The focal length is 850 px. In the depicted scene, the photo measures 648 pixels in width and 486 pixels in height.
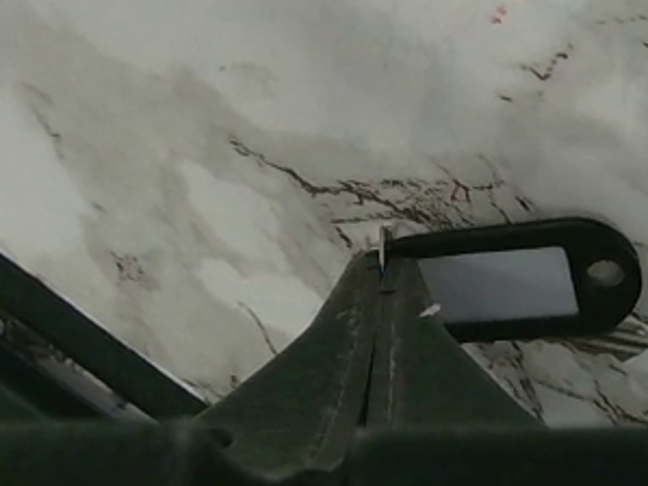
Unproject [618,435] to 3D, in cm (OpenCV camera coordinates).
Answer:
(1.2, 0.8, 3.4)

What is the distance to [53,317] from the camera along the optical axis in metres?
0.203

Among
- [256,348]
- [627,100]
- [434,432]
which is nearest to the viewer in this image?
[434,432]

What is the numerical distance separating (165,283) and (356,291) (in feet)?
0.215

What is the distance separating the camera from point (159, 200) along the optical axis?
17.2cm

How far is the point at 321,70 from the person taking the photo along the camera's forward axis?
0.145 meters

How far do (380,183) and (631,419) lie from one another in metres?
0.064

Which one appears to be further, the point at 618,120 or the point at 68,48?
the point at 68,48

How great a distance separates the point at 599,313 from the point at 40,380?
13.9cm

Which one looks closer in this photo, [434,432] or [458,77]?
[434,432]

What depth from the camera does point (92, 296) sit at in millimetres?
192

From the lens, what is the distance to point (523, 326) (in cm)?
15.1

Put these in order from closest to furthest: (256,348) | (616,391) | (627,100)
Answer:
(627,100), (616,391), (256,348)

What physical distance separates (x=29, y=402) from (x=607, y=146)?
156mm

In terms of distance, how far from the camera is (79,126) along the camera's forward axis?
0.171 metres

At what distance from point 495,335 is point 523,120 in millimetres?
41

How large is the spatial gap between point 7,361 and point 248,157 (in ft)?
0.321

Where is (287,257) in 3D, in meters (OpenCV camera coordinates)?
(-0.007, 0.002, 0.167)

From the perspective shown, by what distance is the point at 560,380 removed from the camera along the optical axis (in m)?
0.157

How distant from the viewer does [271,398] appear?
9.0 centimetres

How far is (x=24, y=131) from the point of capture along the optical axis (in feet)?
0.579

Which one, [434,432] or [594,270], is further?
[594,270]

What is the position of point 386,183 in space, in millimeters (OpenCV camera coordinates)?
(11, -11, 151)
